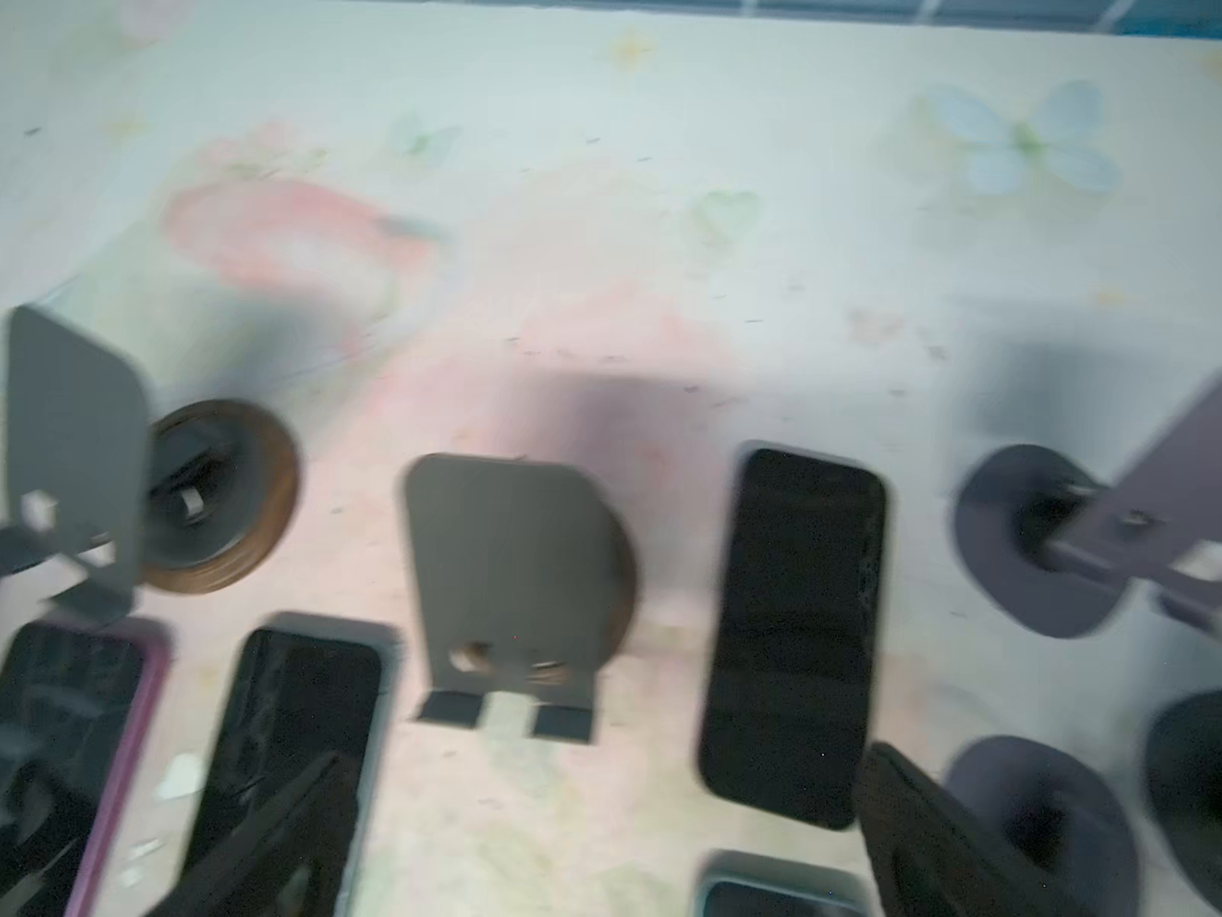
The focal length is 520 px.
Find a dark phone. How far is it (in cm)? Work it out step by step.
Location: (797, 628)
Edge pixels: (717, 626), (876, 650)
Apparent size = sqrt((876 - 717)^2 + (650 - 626)^2) = 161 px
Real size ≈ 7.0 cm
Distance from the camera = focal length * real size / apparent size = 520 * 7.0 / 161 = 22.6 cm
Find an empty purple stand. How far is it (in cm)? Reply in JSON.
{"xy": [1202, 490], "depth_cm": 17.6}
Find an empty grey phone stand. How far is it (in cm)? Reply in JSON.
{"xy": [511, 578], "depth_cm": 16.9}
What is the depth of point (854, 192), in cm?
31.0
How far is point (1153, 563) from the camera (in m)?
0.190
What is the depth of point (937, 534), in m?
0.252
